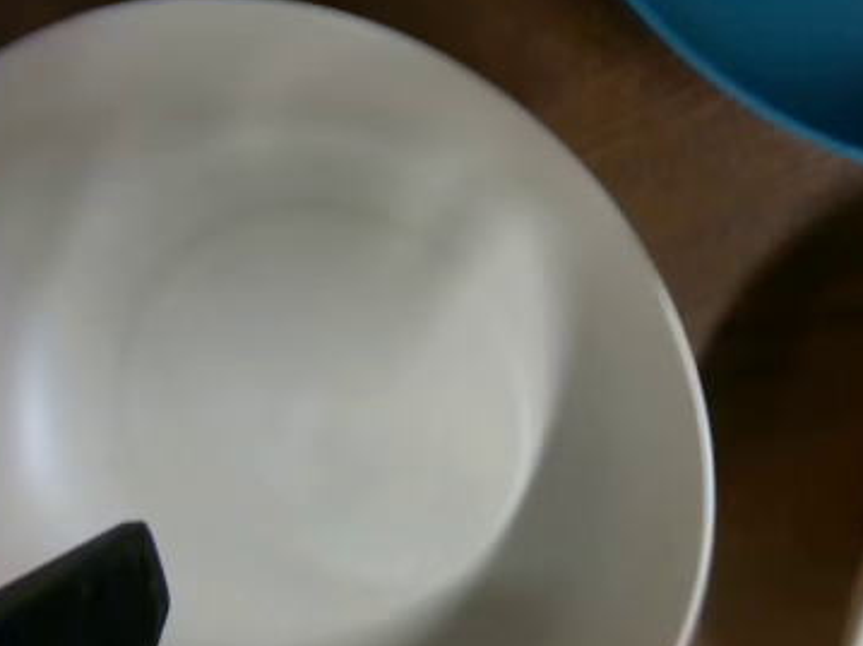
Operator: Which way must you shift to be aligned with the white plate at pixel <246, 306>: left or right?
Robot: In the photo, the white plate at pixel <246, 306> is found to the left of the gripper.
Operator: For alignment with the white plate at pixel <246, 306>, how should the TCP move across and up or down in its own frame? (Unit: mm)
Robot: The sideways and vertical offset from the gripper's axis to the white plate at pixel <246, 306> is 80 mm left and 24 mm down.
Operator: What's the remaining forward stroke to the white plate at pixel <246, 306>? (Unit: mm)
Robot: In the pointing direction, the distance still to close between the jaws and the white plate at pixel <246, 306> is 119 mm.
